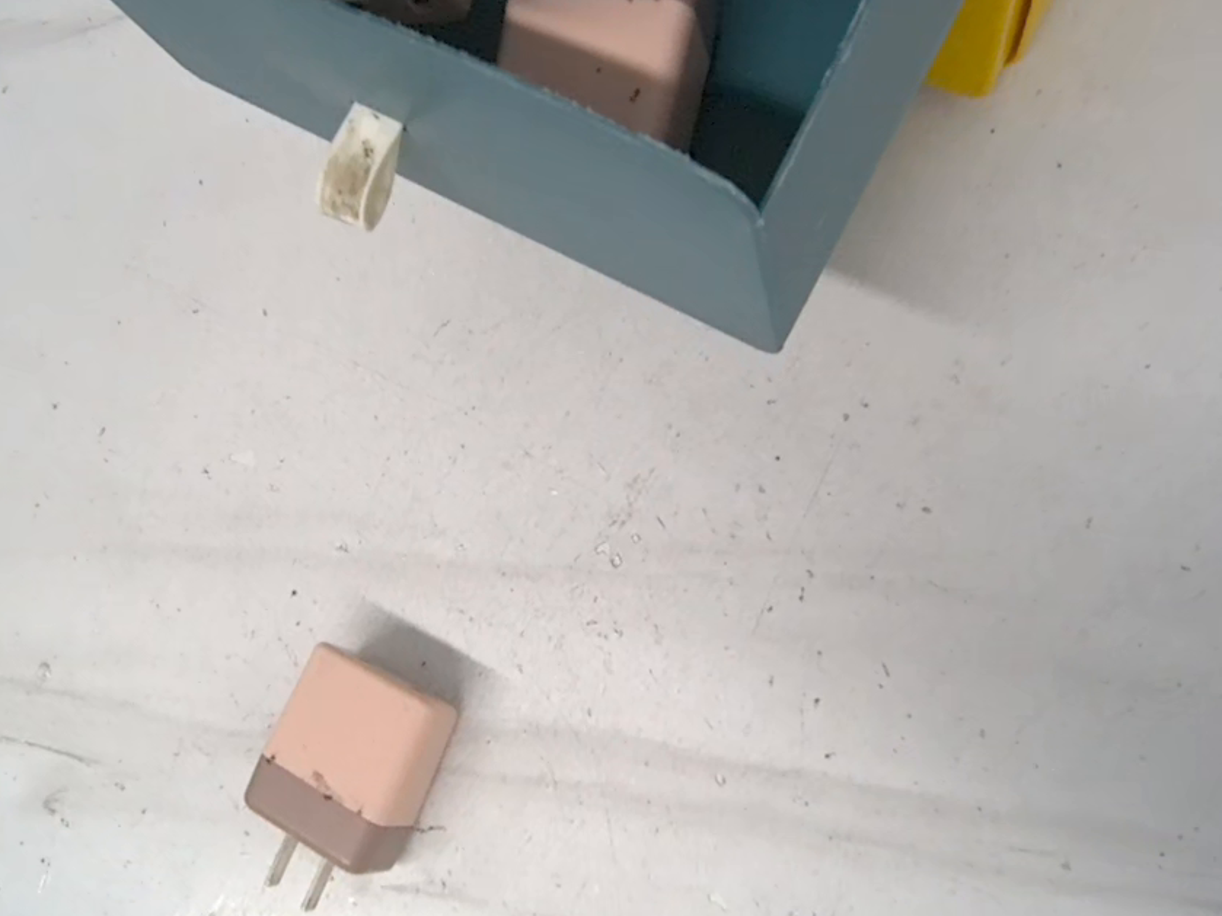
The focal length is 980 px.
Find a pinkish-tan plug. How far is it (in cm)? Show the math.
Position in the image: (361, 734)
Edges: (263, 750), (415, 825)
Span in pixels = √((415 − 263)² + (825 − 750)²) = 169 px
Real span ≈ 4.5 cm
Distance from the camera = focal length × real span / span in pixels = 980 × 4.5 / 169 = 26.1 cm
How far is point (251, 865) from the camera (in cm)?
28.4
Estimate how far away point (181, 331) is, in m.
0.342
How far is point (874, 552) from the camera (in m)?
0.258
